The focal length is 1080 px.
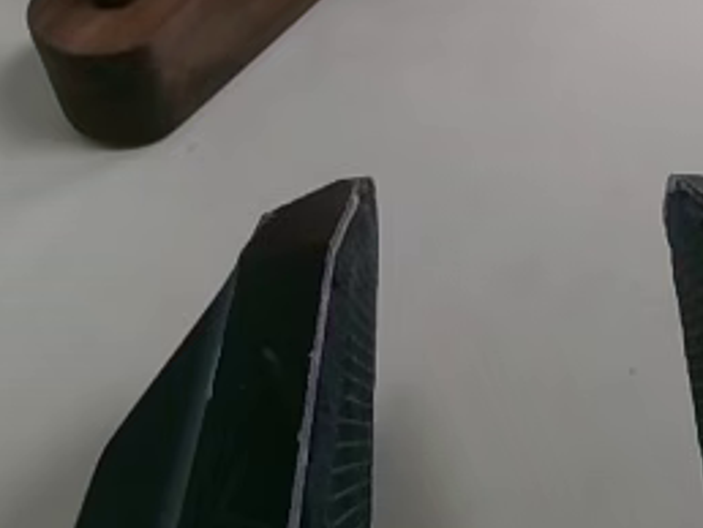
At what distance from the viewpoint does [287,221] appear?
8.5cm

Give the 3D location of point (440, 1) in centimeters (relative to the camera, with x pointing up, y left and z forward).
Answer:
(4.7, -1.6, 18.7)

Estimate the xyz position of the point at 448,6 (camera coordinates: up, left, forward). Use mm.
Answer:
(46, -17, 186)

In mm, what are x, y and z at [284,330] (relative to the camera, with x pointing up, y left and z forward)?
(-4, 4, 72)

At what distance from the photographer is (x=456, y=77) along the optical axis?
175mm

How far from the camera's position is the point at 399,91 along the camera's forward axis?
0.174 m

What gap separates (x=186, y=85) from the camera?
0.556 ft

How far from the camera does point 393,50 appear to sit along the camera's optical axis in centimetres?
18.0

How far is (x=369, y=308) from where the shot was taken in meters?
0.093

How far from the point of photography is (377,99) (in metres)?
0.174

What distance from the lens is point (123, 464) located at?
68 mm

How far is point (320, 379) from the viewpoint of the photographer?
0.228 ft
